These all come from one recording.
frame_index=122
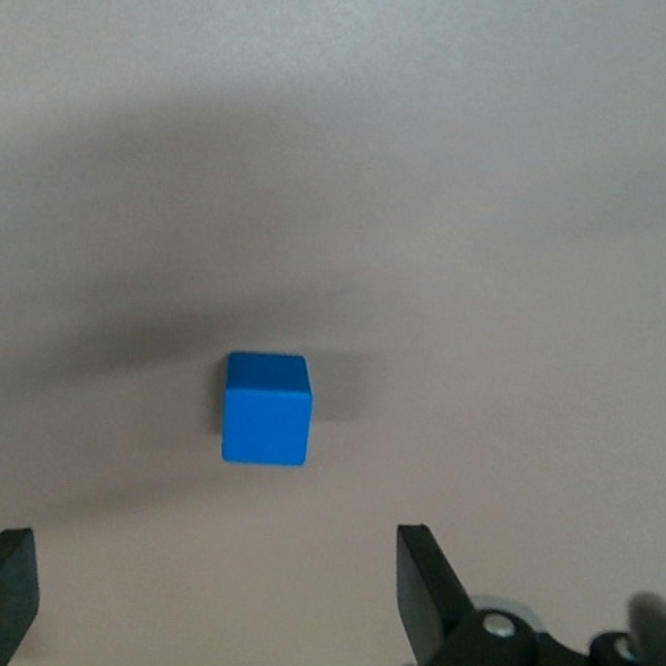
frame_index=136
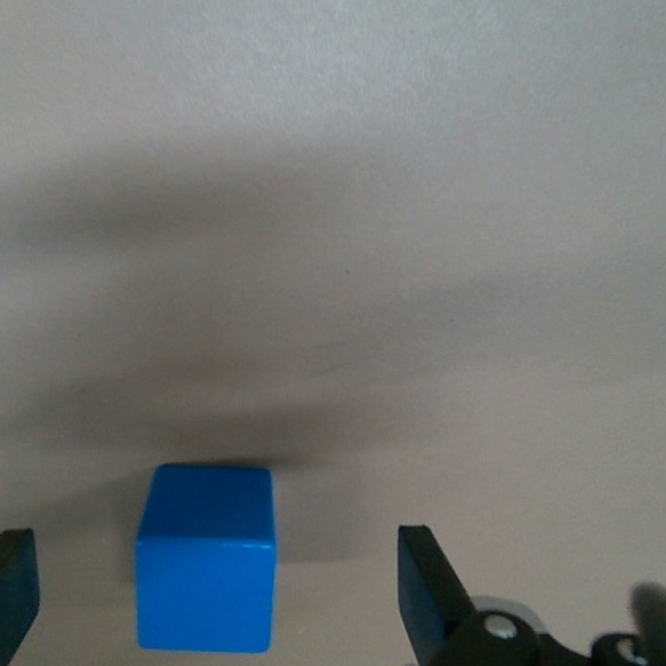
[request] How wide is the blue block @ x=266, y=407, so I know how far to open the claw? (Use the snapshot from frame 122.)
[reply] About 5.2cm.
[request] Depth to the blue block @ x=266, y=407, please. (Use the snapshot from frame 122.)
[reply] About 34.9cm.
